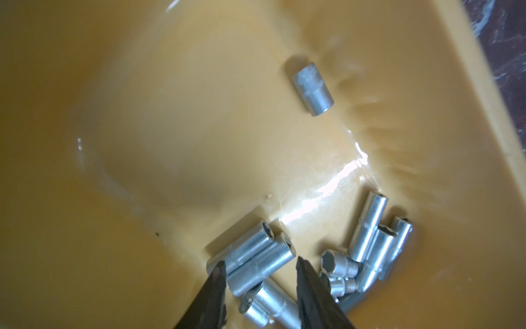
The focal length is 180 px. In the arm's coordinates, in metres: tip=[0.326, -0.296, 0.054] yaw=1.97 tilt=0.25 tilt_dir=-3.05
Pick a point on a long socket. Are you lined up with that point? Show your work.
Long socket: at (256, 268)
Spot straight below the gripper: (260, 242)
Gap right in the picture ~ -0.003 m
Gap up in the picture ~ -0.017 m
Picture right, in the arm's axes = (cos(yaw), sin(yaw)) = (cos(1.97), sin(1.97)) = (-0.389, 0.921)
Picture up, in the arm's axes = (-sin(yaw), cos(yaw)) = (-0.921, -0.389)
Move = gap right * picture right + gap up * picture up = -0.003 * (-0.389, 0.921) + (-0.017) * (-0.921, -0.389) = (0.017, 0.004) m
New position = tip + move = (0.326, -0.296) + (0.017, 0.004) = (0.343, -0.292) m
Distance to move = sqrt(0.017**2 + 0.004**2) = 0.017 m
Lined up (within 0.02 m)? 0.017 < 0.02, so yes
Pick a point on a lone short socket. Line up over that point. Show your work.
Lone short socket: at (312, 90)
Spot straight below the gripper: (260, 242)
Gap right in the picture ~ 0.029 m
Gap up in the picture ~ 0.083 m
Picture right, in the arm's axes = (cos(yaw), sin(yaw)) = (cos(1.97), sin(1.97)) = (-0.389, 0.921)
Picture up, in the arm's axes = (-sin(yaw), cos(yaw)) = (-0.921, -0.389)
Move = gap right * picture right + gap up * picture up = 0.029 * (-0.389, 0.921) + 0.083 * (-0.921, -0.389) = (-0.088, -0.006) m
New position = tip + move = (0.326, -0.296) + (-0.088, -0.006) = (0.238, -0.302) m
Distance to move = sqrt((-0.088)**2 + (-0.006)**2) = 0.088 m
Already lined up (within 0.02 m)? 0.088 >= 0.02, so no
